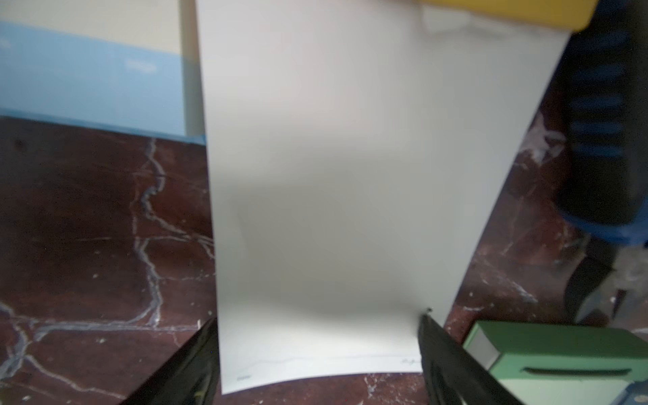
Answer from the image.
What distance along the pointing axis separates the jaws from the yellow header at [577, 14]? 0.5cm
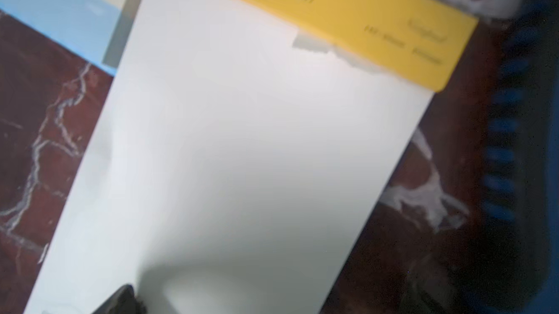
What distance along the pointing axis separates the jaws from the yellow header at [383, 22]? 2.0cm
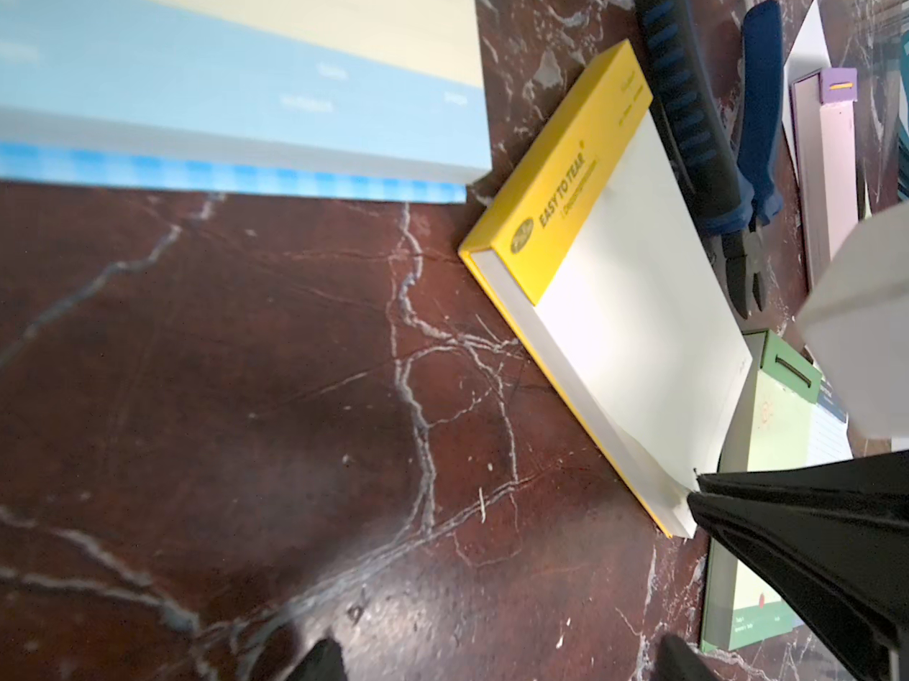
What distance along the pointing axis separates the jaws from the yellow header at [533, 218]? 7.2cm
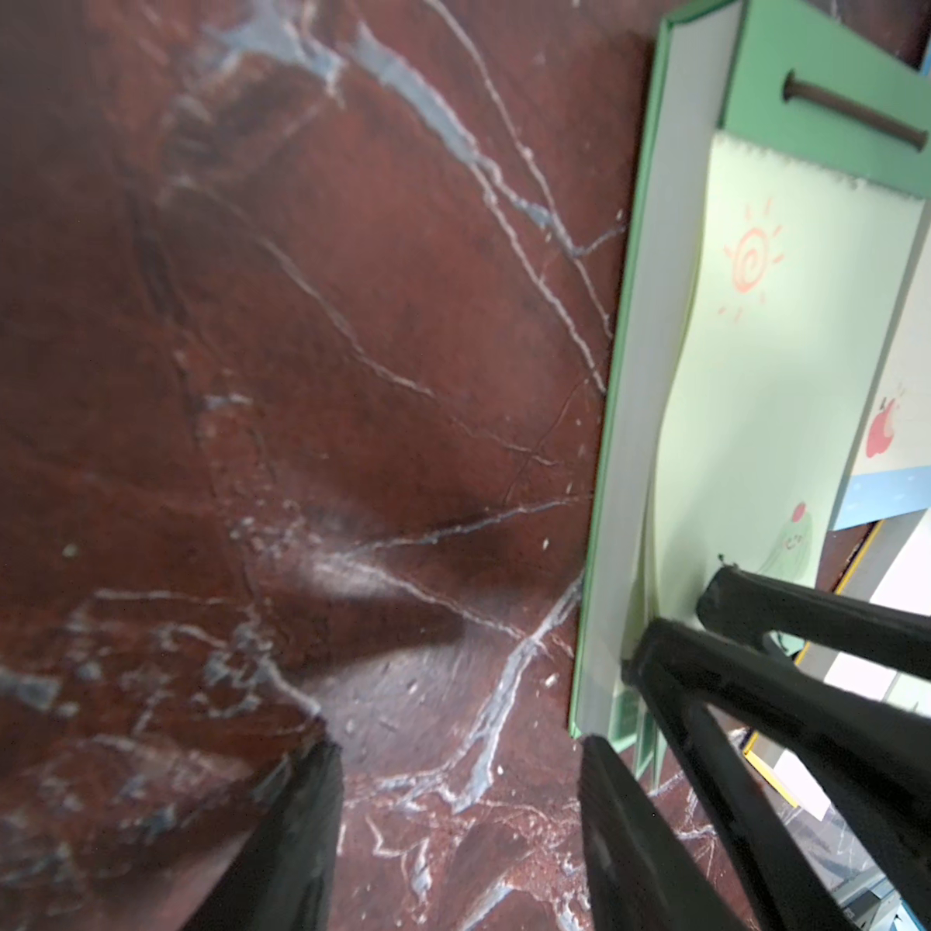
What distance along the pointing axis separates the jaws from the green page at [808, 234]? 5.6cm
